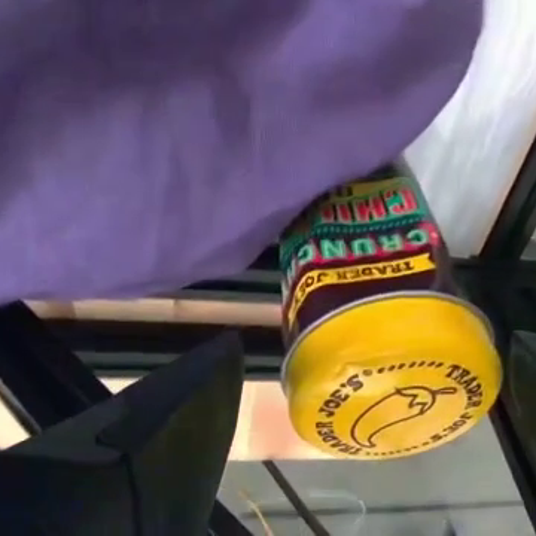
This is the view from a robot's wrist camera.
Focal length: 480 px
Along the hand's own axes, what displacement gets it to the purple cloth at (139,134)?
left by 5.6 cm, up by 4.7 cm, forward by 1.9 cm

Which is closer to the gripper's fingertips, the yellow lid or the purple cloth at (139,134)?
yellow lid

